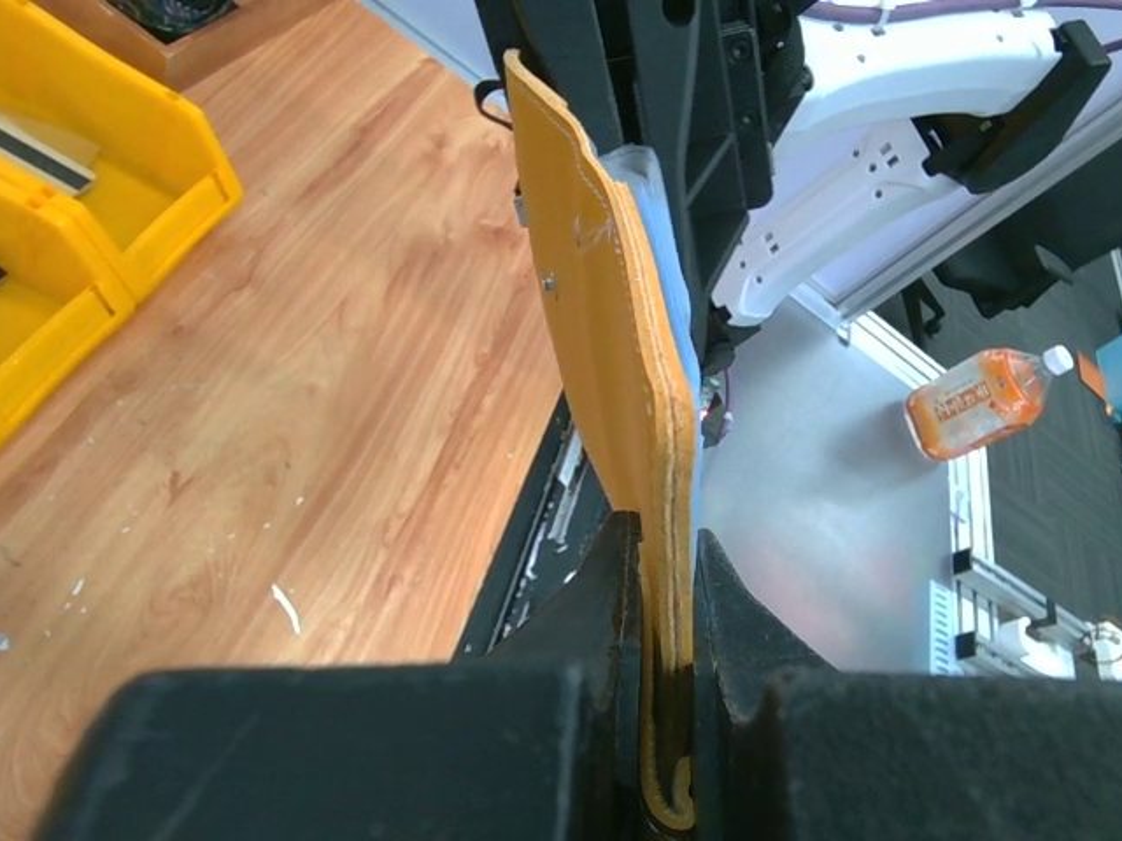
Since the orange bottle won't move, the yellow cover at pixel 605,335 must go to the right in the image to meet it.
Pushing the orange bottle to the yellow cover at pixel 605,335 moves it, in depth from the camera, closer
